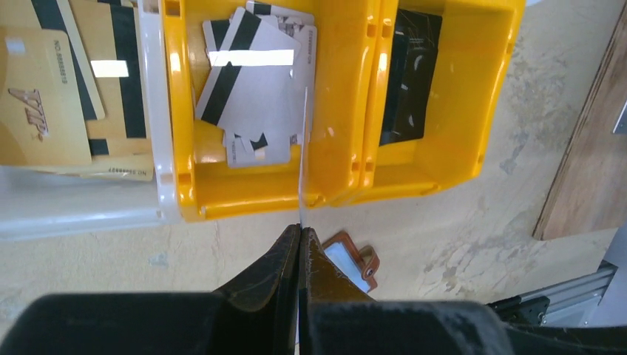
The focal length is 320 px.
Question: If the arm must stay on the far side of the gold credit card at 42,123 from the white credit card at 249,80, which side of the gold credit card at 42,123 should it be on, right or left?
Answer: Left

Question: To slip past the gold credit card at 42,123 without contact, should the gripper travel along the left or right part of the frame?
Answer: Right

